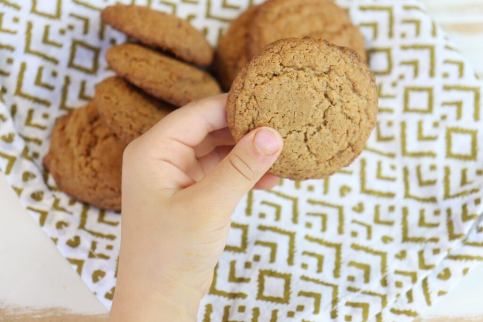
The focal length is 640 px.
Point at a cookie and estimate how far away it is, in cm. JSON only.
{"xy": [306, 105], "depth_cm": 26.8}
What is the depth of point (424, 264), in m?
0.368
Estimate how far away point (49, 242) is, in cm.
37.4
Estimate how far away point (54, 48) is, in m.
0.390
